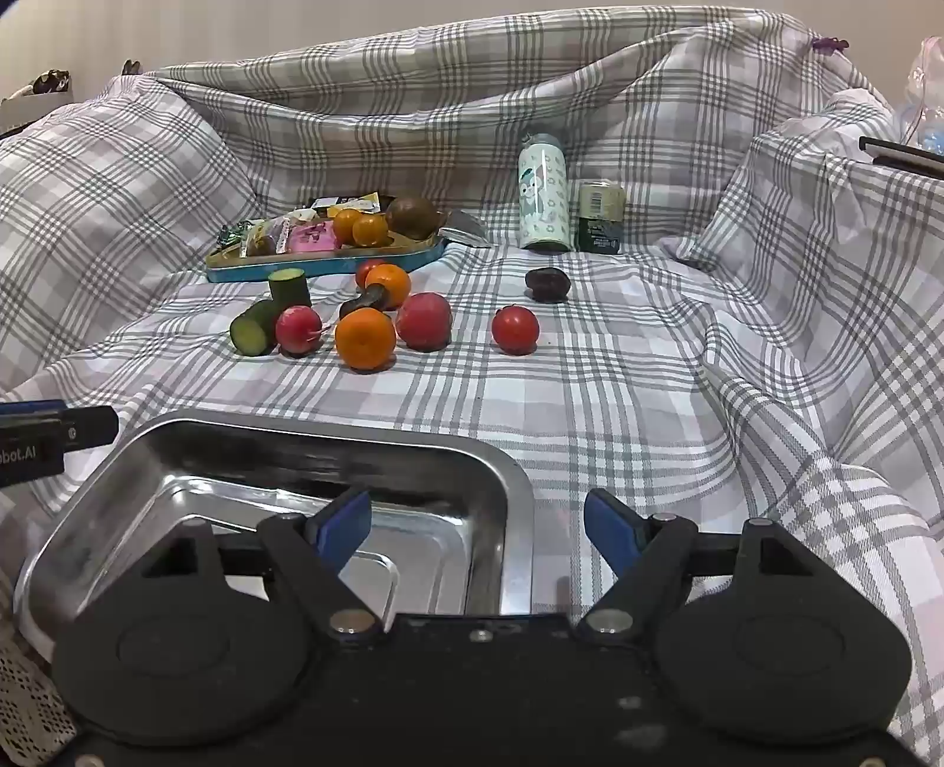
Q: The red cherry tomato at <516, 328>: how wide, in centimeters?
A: My estimate is 3.5cm.
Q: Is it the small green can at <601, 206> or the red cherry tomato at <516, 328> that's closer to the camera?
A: The red cherry tomato is closer to the camera.
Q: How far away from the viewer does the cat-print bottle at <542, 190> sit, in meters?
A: The camera is 0.515m from the cat-print bottle at <542, 190>.
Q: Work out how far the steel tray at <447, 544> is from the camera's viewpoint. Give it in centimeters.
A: That's 20.8cm.
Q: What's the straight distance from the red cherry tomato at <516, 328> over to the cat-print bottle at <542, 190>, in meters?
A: It's about 0.294m.
